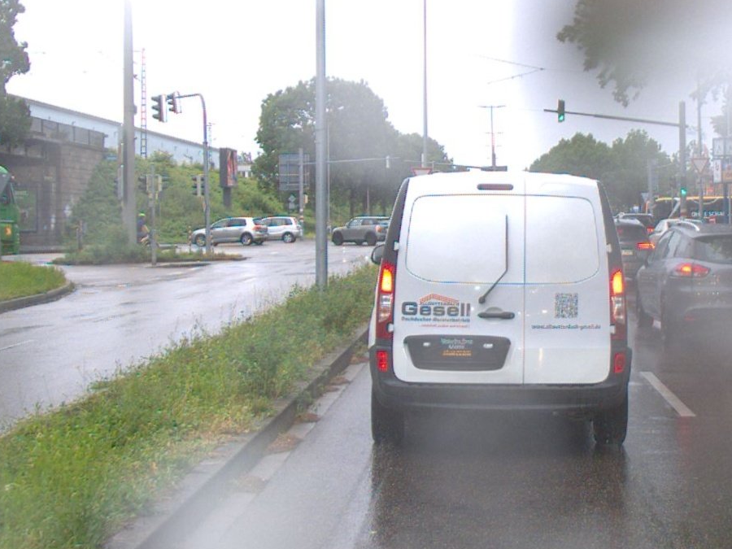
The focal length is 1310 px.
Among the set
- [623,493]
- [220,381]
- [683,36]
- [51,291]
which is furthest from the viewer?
[683,36]

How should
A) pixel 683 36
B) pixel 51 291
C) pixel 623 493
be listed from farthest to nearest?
1. pixel 683 36
2. pixel 51 291
3. pixel 623 493

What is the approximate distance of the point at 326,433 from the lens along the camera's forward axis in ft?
27.8

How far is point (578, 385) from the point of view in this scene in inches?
324

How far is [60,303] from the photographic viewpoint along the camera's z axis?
2839cm

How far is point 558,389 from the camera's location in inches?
322

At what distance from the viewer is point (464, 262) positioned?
8.29 m

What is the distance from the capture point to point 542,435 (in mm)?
8741

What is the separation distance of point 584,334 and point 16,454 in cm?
345

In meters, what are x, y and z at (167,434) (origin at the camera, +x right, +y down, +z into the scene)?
(-1.13, 0.88, 7.83)

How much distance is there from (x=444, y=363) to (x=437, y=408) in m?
0.28

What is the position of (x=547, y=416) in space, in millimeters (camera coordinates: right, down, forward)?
(1142, 851, 8230)

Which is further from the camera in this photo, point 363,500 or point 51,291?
point 51,291

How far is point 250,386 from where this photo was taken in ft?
31.7

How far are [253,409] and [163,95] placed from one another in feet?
168

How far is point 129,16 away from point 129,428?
4522 centimetres

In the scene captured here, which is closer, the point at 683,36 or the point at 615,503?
the point at 615,503

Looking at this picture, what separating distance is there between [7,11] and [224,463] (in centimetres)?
2512

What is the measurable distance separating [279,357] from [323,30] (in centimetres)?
959

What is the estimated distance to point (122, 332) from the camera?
787 inches

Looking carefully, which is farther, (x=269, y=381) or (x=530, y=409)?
(x=269, y=381)

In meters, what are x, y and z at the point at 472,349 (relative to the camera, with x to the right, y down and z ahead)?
(0.68, 0.45, 8.29)

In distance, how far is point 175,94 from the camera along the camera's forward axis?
2220 inches
